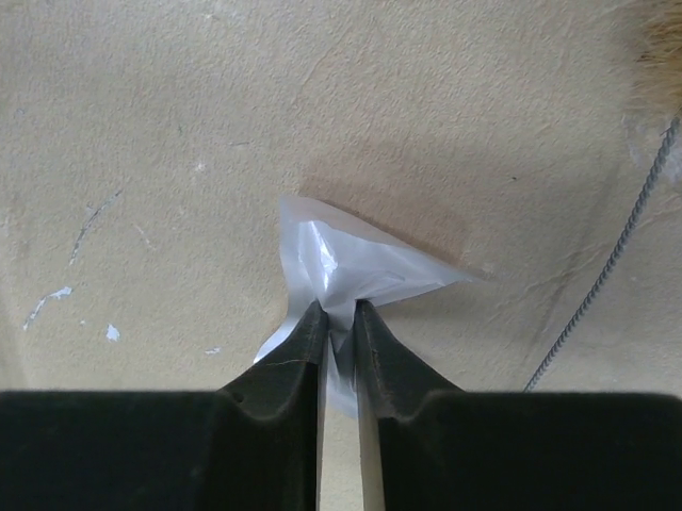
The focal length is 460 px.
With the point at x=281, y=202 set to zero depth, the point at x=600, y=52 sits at -2.7 centimetres.
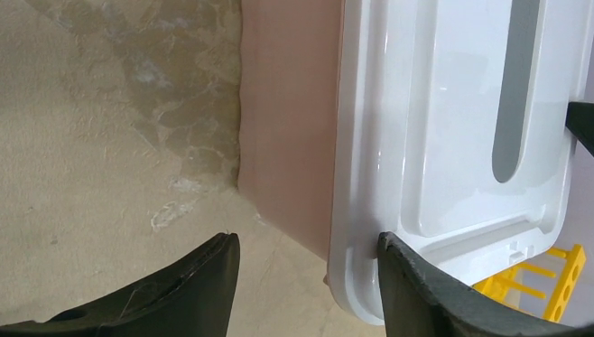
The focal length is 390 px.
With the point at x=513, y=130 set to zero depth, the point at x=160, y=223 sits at 5.9 centimetres.
